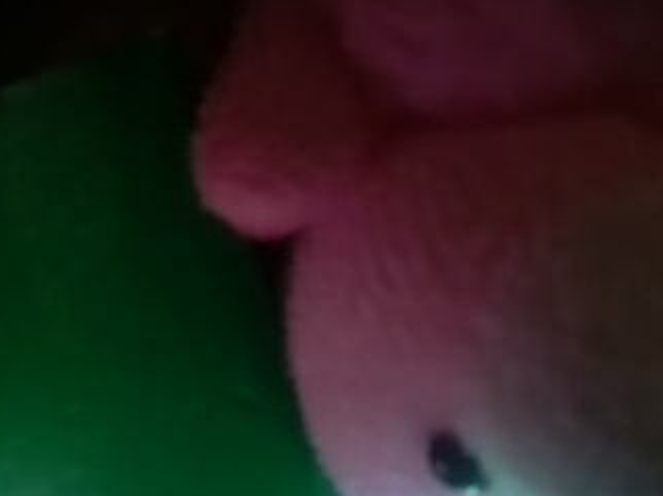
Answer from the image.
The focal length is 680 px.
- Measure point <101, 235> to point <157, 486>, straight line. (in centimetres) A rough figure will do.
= 3
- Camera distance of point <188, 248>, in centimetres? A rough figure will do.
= 7
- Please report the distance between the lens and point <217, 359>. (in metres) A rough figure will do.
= 0.07
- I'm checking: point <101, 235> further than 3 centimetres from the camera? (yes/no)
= yes
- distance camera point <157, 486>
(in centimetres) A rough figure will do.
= 7
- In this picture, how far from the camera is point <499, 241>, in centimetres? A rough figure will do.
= 6
